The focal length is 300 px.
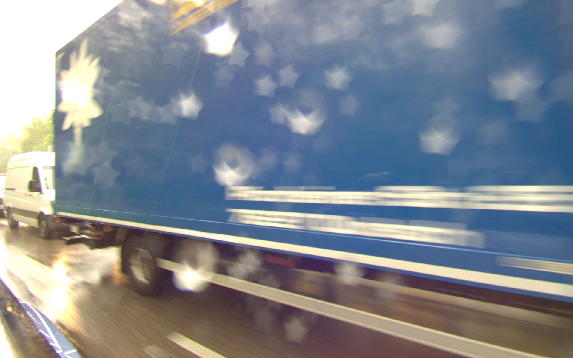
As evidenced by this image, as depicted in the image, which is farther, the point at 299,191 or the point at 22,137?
the point at 22,137

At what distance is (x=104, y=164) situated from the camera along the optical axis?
4.25m

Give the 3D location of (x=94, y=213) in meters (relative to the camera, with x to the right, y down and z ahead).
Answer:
(-2.89, 0.53, 4.58)

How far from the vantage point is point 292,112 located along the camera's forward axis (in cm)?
225

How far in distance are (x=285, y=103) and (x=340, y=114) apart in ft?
1.74

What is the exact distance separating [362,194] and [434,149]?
519mm

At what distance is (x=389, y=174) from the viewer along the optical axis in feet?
6.23

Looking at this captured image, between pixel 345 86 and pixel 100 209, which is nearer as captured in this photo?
pixel 345 86

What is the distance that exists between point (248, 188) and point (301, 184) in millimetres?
542

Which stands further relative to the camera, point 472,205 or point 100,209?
point 100,209

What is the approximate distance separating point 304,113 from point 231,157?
865 millimetres

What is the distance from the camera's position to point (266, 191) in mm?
2398

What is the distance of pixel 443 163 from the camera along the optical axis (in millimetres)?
1709

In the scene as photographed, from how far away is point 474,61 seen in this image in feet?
5.27

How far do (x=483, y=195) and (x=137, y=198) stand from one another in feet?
11.7

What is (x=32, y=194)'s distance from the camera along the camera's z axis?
8.78 meters

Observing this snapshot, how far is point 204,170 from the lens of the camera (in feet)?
9.73

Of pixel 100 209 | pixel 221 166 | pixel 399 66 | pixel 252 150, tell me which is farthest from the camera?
pixel 100 209

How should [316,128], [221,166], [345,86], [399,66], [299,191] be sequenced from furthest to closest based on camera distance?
[221,166]
[299,191]
[316,128]
[345,86]
[399,66]

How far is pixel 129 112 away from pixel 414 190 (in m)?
3.50

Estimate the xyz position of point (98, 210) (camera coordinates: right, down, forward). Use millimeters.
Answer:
(-2750, 478, 4467)

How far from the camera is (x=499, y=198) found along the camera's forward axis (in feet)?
5.07

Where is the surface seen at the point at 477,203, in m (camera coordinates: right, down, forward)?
(1.06, 0.13, 1.61)
